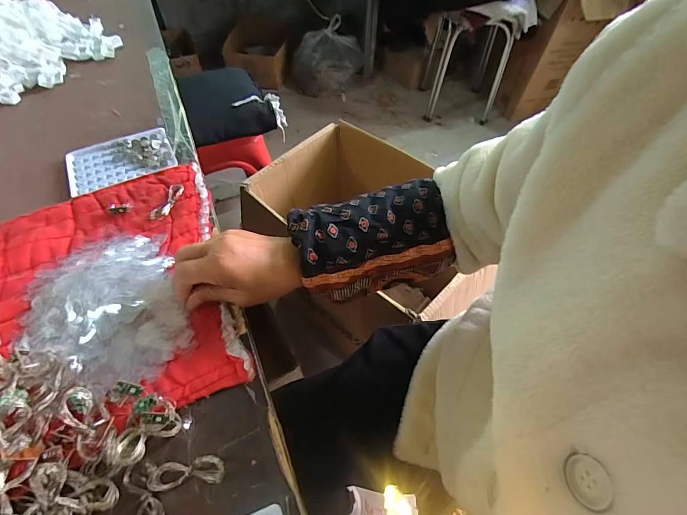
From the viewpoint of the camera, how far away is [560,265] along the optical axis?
0.642 ft

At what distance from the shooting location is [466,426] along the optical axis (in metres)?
0.326

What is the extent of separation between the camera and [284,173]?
2.683ft

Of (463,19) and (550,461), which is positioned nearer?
(550,461)

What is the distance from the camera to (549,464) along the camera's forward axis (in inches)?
7.21

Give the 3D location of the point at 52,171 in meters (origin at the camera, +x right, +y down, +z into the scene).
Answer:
(-0.391, -0.116, 0.469)

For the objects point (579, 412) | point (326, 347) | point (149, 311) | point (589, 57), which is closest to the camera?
point (579, 412)

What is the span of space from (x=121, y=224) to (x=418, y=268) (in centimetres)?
34.6

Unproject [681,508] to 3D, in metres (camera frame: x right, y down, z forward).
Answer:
(0.131, 0.098, 0.136)

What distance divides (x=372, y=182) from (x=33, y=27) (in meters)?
0.779

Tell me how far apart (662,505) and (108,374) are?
14.80 inches

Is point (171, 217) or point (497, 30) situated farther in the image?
point (497, 30)

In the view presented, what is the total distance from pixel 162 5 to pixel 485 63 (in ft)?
5.399

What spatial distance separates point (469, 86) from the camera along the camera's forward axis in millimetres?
1792

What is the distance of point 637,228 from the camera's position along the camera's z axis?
162 mm

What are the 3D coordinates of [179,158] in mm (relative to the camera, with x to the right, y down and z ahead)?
(-228, -138, 486)

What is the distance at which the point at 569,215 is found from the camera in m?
0.200

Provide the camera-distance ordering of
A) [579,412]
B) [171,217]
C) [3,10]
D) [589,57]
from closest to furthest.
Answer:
1. [579,412]
2. [589,57]
3. [171,217]
4. [3,10]

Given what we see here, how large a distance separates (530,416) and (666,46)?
0.200 metres

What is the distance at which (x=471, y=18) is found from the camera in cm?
133.8

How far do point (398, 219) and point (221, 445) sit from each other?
0.835 feet

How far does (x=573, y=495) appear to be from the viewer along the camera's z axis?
17.3cm
